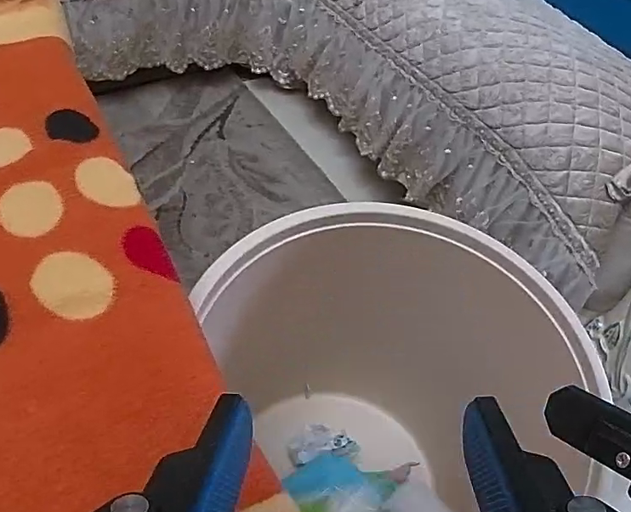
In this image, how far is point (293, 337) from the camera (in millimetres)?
414

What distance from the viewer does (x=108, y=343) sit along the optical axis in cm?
17.9

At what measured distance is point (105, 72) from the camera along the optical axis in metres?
0.967

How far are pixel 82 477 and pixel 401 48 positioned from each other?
790 millimetres

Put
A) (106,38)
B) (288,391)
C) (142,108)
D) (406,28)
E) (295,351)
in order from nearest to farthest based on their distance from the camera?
(295,351), (288,391), (406,28), (106,38), (142,108)

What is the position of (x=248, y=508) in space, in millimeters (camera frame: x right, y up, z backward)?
(-22, -80, -153)

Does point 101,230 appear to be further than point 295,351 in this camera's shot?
No

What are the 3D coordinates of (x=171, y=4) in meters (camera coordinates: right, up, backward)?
(-0.291, 0.498, -0.927)

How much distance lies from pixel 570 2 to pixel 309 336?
0.814 metres

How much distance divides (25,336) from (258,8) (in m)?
1.018

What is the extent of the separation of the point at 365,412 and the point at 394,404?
30mm

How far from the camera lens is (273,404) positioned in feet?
1.591

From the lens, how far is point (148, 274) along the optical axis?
202 mm

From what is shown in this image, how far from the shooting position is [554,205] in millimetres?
604

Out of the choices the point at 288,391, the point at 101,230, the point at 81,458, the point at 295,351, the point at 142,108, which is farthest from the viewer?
the point at 142,108

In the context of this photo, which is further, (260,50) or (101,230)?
(260,50)

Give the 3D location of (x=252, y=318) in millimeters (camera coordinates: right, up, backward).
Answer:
(-43, -42, -354)

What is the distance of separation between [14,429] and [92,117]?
17.4 centimetres

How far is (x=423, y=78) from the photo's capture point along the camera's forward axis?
764 mm

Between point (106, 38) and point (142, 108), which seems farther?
point (142, 108)

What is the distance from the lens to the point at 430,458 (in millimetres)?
475

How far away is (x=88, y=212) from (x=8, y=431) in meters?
0.102

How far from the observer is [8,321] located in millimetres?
175
